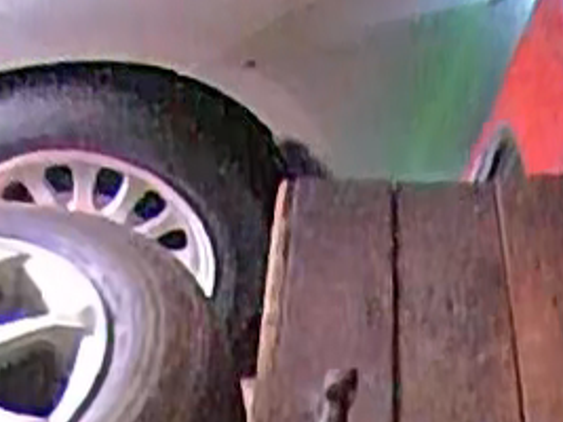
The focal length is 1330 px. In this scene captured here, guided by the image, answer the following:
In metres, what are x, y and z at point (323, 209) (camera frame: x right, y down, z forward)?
(0.040, -0.001, 1.242)

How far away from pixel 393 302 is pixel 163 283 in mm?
210

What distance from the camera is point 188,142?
2.029 m

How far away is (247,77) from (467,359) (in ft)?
3.144

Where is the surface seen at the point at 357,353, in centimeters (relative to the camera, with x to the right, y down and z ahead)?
(6.7, 12.5, 116.2)

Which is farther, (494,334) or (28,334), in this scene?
(494,334)

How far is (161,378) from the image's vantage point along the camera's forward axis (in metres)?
1.024

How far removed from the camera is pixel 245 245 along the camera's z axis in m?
2.155

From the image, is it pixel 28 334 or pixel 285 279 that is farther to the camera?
pixel 285 279

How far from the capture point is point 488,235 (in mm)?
1236

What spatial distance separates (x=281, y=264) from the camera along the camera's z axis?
1.221 meters

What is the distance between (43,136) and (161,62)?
21.1cm

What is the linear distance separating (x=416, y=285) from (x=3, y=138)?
102.7 cm

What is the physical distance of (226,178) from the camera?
2117mm

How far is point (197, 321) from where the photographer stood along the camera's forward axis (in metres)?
1.158

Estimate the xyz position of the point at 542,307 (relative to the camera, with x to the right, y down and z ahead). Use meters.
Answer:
(0.240, 0.088, 1.211)

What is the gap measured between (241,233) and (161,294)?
3.299 feet

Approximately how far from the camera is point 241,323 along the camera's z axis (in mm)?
1188

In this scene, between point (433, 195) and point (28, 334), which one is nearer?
point (28, 334)

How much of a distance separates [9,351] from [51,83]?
3.243 ft

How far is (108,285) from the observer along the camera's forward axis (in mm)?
1166
